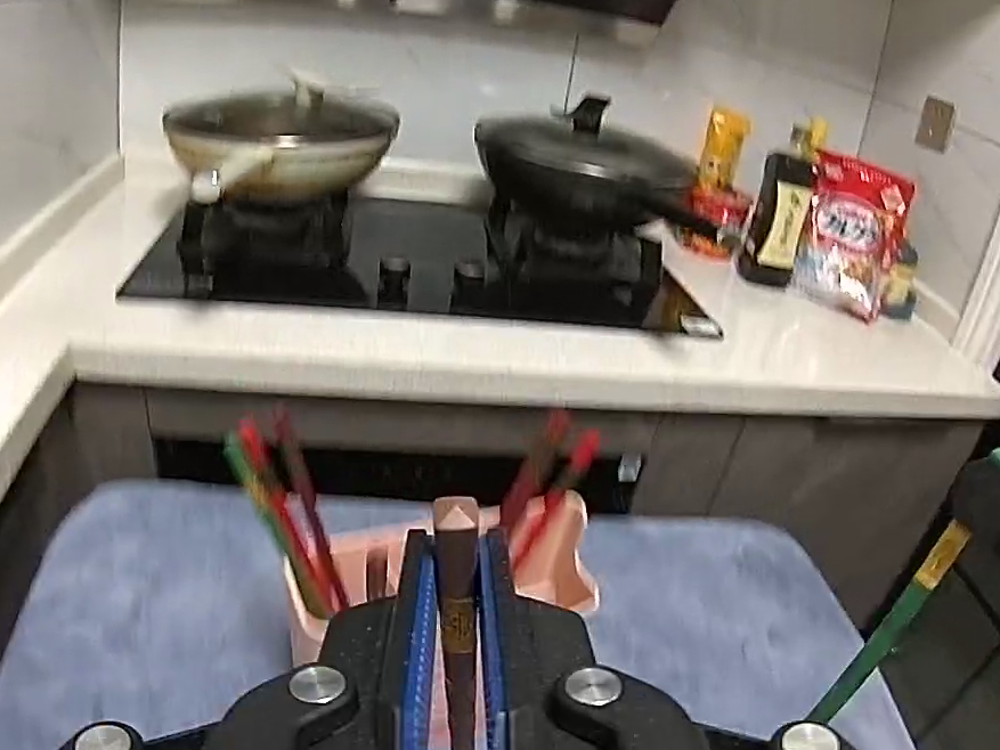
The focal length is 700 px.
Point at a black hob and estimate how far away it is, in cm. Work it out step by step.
Pixel: (342, 251)
Edges: (156, 240), (671, 275)
Span in the image = sqrt((671 - 156)^2 + (275 - 240)^2) = 516 px
Physical span ≈ 72.2 cm
Distance from the camera = focal length * physical span / span in the image = 700 * 72.2 / 516 = 97.9 cm
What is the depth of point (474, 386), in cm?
73.8
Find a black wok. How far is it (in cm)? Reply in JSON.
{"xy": [570, 173], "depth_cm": 83.3}
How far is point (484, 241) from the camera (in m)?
1.054
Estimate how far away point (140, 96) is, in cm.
107.8
